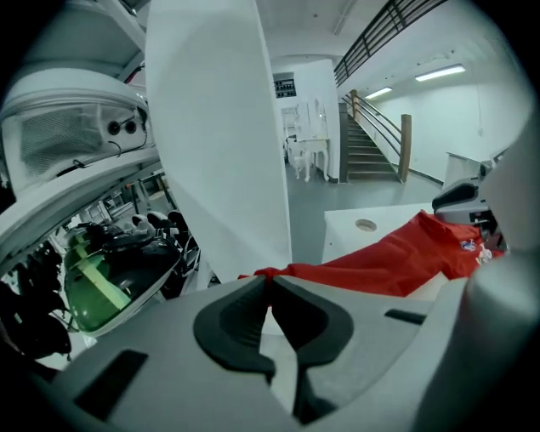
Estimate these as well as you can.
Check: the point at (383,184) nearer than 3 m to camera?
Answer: yes
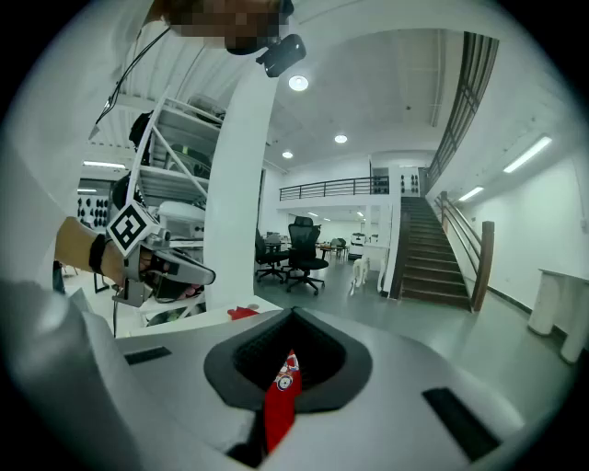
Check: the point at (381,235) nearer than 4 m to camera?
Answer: yes
